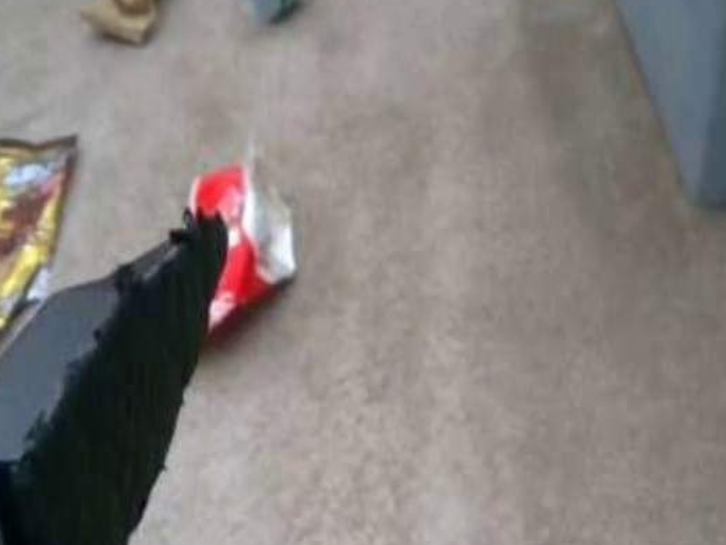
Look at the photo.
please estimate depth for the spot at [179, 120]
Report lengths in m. 0.745 metres
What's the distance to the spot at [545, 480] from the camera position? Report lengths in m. 0.436 metres
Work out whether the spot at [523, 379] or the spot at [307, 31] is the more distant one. The spot at [307, 31]
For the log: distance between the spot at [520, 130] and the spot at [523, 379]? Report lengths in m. 0.239 metres
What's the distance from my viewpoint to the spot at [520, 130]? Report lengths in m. 0.655 metres
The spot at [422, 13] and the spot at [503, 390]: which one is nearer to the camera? The spot at [503, 390]
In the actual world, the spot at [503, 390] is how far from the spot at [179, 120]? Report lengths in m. 0.435 metres
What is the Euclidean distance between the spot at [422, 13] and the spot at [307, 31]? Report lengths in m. 0.139 metres
